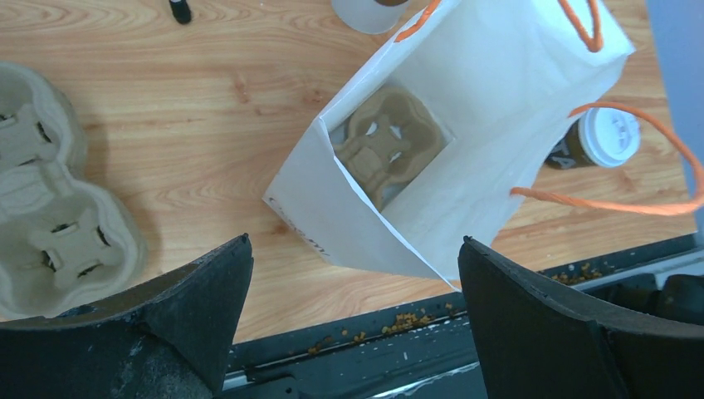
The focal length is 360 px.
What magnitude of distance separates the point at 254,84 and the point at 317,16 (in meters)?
0.13

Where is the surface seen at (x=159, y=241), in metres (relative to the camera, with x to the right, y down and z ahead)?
(-0.209, 0.041, 0.376)

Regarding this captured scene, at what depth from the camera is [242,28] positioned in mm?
432

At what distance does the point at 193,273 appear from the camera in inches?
3.96

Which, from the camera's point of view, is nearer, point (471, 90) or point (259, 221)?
point (471, 90)

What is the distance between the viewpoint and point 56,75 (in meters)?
0.36

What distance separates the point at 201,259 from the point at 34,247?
30.7cm

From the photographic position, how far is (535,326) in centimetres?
8.6

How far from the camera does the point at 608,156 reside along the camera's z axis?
0.47 metres

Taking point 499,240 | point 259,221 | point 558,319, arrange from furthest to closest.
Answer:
point 499,240
point 259,221
point 558,319

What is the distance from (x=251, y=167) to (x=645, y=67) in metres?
0.75

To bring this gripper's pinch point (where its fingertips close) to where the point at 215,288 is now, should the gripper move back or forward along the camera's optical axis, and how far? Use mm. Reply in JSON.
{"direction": "back", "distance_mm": 40}

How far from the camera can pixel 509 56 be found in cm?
30.6

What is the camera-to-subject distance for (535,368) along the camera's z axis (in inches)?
3.40

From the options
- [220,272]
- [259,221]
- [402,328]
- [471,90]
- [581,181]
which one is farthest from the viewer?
[581,181]

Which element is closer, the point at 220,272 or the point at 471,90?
the point at 220,272

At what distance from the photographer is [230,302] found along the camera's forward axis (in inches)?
4.80

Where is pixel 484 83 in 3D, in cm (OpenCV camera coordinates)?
(12.0, -11.4, 34.2)

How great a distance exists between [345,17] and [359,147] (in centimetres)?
18.5

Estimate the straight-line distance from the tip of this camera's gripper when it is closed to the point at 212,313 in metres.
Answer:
0.06

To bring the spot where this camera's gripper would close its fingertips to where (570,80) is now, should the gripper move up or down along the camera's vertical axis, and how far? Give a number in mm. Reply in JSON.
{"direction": "up", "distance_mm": 114}

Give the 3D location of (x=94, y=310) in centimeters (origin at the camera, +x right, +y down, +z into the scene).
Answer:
(-5.6, 2.3, 7.6)

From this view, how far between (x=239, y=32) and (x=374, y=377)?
1.465 feet

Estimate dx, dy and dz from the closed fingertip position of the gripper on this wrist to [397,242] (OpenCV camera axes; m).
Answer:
(0.020, 0.002, 0.024)

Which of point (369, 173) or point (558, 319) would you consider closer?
point (558, 319)

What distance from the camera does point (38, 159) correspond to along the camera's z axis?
31.9cm

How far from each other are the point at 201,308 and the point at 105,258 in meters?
0.30
